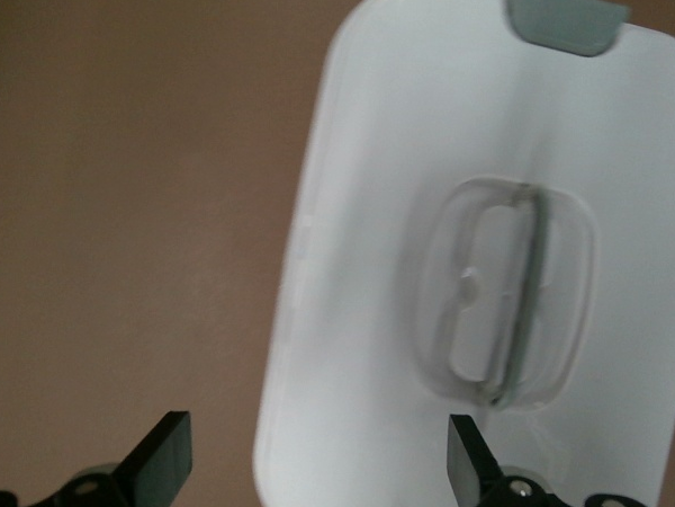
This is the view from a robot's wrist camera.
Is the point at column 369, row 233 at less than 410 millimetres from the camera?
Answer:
yep
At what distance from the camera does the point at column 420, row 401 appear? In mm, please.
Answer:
267 millimetres
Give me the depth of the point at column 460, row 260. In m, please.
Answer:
0.268 metres
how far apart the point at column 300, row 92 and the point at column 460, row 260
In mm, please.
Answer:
200 millimetres
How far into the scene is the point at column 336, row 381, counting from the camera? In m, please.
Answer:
0.267 metres
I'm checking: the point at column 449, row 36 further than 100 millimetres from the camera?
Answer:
yep
